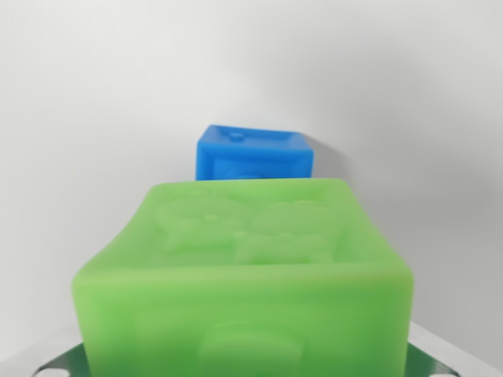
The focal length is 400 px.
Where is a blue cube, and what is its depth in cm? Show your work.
Location: (231, 152)
Endpoints: (197, 152), (311, 149)
Apparent size = √((311 − 197)² + (152 − 149)²) = 114 px
True size ≈ 5.2 cm
Depth = focal length × true size ÷ apparent size = 400 × 5.2 ÷ 114 = 18.2 cm
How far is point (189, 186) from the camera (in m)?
0.100
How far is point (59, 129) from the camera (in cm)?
23.0
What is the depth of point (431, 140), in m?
0.230
